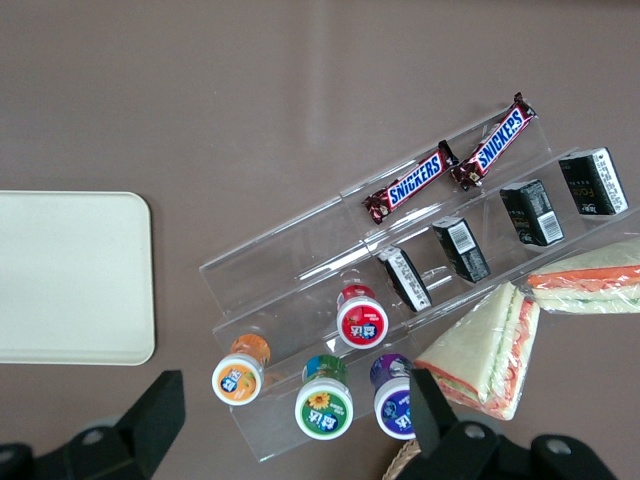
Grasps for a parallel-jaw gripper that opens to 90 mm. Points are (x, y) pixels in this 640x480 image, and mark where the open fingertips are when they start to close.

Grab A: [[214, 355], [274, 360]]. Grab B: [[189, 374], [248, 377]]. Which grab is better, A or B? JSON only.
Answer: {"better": "A", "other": "finger_hits_object"}

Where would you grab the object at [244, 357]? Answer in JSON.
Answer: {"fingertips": [[214, 354], [272, 384]]}

